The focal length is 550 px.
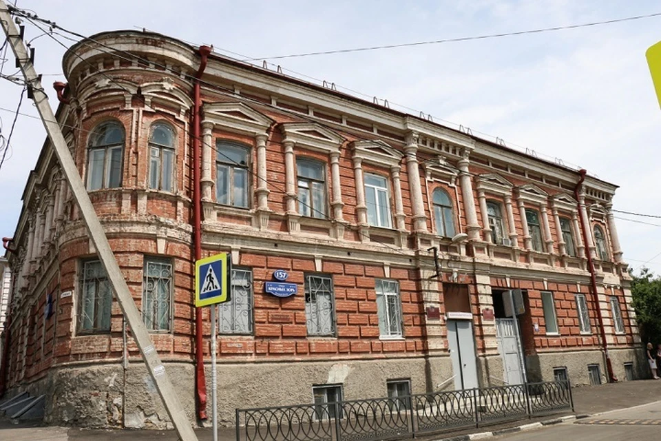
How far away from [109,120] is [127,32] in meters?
2.09

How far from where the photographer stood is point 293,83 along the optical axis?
15320 millimetres

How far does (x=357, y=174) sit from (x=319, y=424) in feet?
27.5

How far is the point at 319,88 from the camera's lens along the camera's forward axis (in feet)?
51.8

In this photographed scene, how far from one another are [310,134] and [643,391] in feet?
44.8

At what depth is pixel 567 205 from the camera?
23.3 m

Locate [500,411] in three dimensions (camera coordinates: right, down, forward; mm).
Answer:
(3626, 4050, 11633)

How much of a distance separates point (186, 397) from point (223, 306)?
221cm

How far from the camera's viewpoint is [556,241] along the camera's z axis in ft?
72.6

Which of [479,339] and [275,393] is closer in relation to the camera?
[275,393]

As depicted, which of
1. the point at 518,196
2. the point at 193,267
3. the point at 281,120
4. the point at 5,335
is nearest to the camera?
the point at 193,267

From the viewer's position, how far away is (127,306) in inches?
304

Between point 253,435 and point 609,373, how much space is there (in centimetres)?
1722

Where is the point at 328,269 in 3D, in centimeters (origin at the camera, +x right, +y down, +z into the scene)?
(-5, 130, 1462)

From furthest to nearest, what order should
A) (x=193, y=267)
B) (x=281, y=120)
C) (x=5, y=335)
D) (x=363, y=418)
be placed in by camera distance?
(x=5, y=335)
(x=281, y=120)
(x=193, y=267)
(x=363, y=418)

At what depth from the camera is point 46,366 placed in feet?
47.1

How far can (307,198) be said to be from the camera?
50.1 feet

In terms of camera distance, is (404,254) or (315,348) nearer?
(315,348)

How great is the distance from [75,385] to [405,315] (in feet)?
28.8

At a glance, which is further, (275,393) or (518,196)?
(518,196)

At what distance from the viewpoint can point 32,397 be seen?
14781 mm

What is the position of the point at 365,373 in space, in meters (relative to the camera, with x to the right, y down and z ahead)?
(0.91, 3.99, 14.25)

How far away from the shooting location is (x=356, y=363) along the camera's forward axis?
46.5 ft
